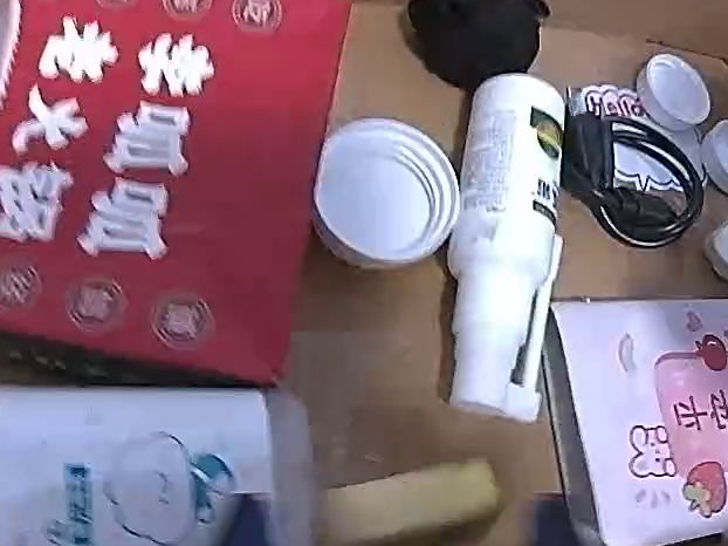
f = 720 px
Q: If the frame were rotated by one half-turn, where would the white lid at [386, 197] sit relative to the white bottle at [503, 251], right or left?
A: right
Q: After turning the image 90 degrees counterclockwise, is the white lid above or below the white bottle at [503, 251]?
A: below
